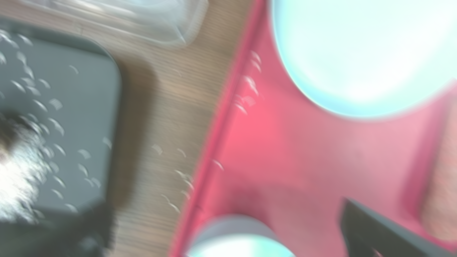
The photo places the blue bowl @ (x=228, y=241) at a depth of 184 mm.
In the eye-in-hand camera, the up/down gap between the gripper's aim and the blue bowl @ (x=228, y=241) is 89 mm down.
